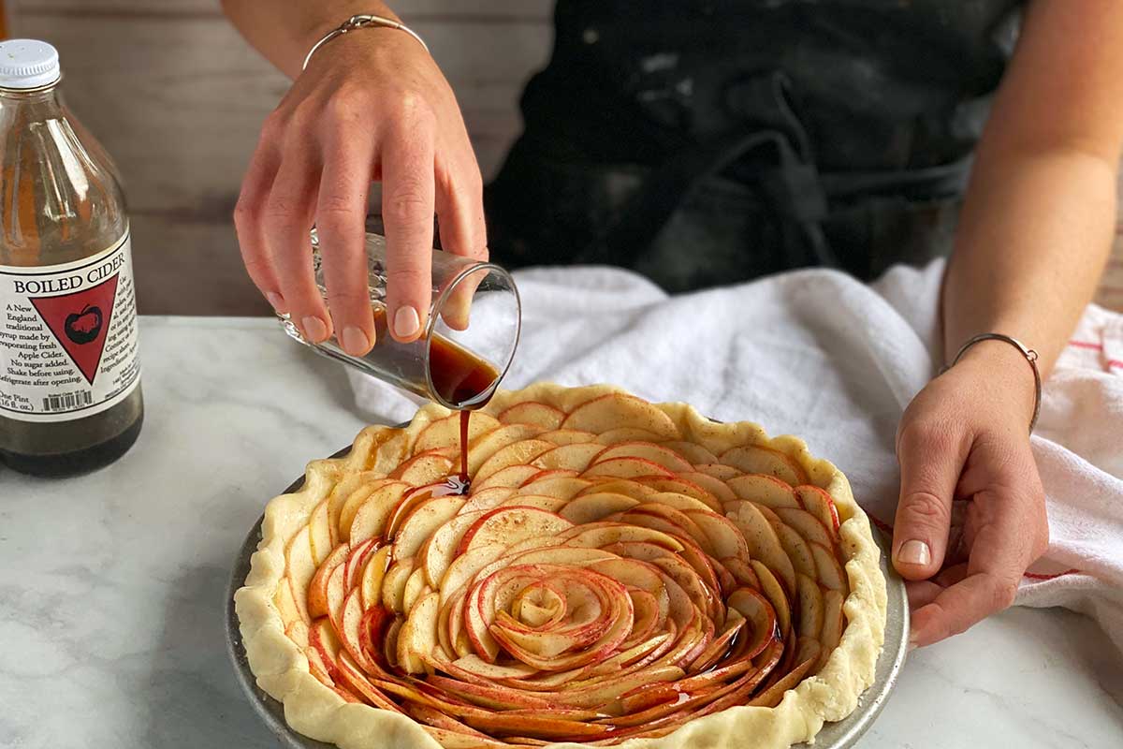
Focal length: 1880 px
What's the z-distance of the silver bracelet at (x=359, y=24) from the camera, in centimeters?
Approximately 81.8 centimeters.

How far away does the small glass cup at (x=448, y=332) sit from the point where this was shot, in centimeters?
Approximately 75.4 centimeters.

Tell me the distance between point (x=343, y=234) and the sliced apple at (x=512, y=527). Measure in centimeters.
Approximately 14.0 centimeters.

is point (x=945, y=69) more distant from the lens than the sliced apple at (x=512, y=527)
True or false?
True.

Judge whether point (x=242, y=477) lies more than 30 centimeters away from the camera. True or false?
True.

